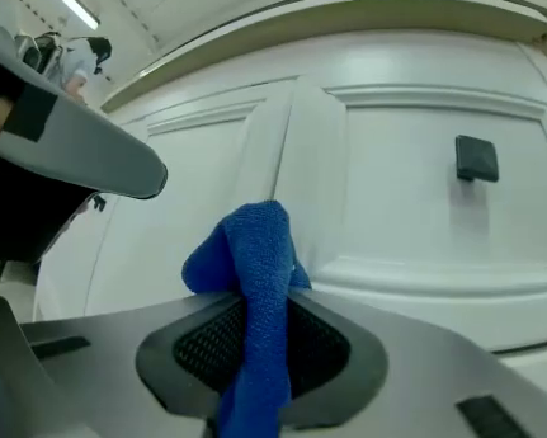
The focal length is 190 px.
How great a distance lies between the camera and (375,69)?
0.136 metres

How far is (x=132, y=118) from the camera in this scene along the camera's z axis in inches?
12.38

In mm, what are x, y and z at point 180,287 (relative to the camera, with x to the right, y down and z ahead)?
(-78, 60, 152)

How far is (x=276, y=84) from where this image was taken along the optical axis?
0.581 feet

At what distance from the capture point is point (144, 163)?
7.7cm

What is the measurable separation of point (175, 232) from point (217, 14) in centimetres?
272.2

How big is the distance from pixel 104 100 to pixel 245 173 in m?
0.619

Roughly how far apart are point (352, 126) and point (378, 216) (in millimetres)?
75

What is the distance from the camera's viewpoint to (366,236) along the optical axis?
0.115 m

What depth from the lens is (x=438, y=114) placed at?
11.2 cm

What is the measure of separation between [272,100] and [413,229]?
167 mm

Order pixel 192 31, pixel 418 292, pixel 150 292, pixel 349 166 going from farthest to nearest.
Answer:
pixel 192 31 → pixel 150 292 → pixel 349 166 → pixel 418 292

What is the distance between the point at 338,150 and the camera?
133 millimetres

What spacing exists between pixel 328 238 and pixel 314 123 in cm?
9.3

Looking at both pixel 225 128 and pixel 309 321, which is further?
pixel 225 128

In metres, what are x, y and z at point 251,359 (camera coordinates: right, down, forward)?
(-0.010, 0.069, 0.085)

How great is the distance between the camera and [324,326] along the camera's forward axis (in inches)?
2.72

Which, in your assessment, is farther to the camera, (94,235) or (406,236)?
(94,235)

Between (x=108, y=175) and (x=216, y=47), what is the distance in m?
0.298

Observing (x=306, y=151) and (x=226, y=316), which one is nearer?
(x=226, y=316)

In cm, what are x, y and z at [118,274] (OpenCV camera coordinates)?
(-18.3, 7.2, 19.1)

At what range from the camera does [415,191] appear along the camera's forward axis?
11.0cm

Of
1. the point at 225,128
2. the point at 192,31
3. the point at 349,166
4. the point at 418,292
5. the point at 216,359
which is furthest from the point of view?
the point at 192,31
